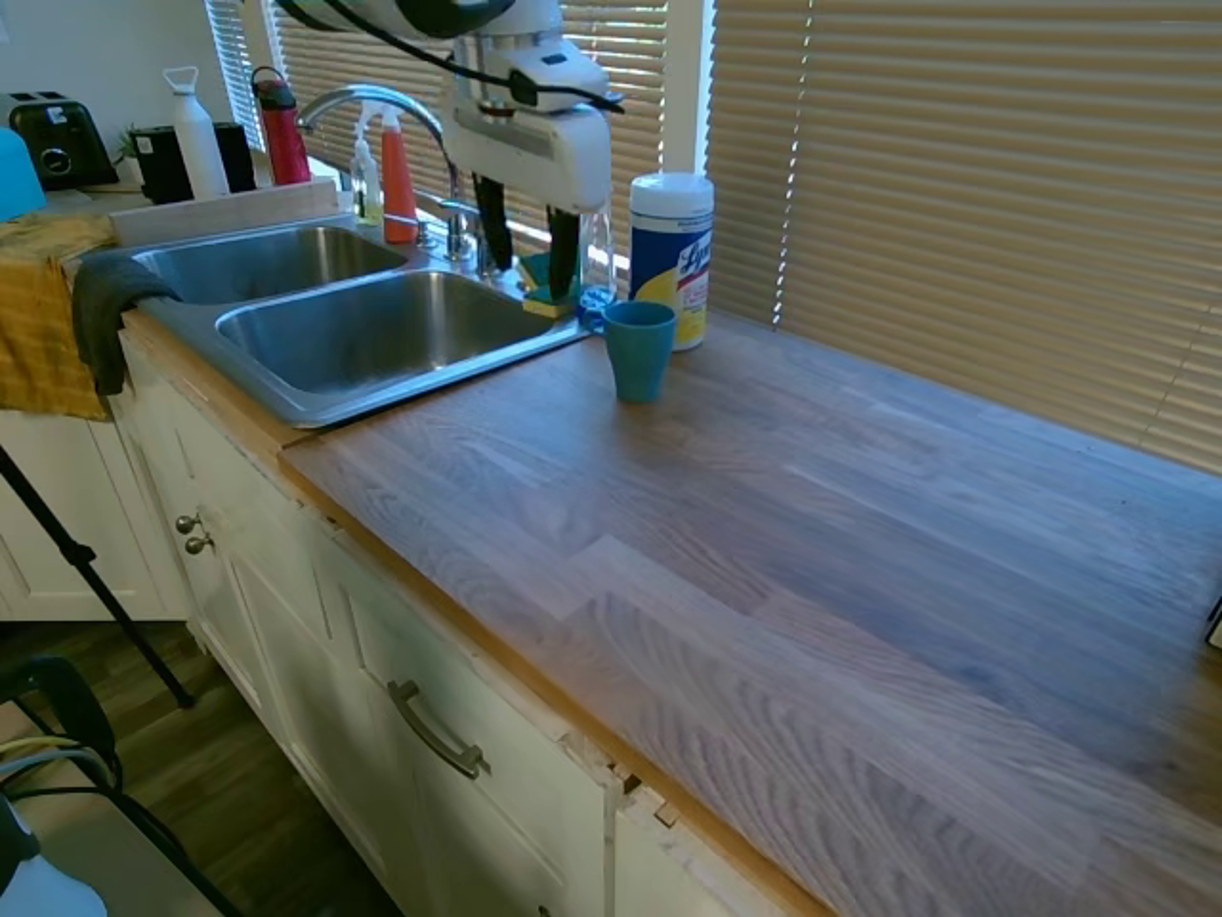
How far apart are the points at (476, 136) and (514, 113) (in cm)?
7.2
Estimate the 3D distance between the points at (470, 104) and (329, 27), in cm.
12.5
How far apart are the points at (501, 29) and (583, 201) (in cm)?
13.7
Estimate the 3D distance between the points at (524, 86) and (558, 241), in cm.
12.8
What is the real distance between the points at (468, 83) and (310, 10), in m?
0.118
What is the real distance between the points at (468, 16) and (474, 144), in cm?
17.4
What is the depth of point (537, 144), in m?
0.605
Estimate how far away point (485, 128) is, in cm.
64.8
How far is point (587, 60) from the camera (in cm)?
57.3
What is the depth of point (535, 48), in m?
0.566
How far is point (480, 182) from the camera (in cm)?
70.1
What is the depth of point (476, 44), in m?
0.564
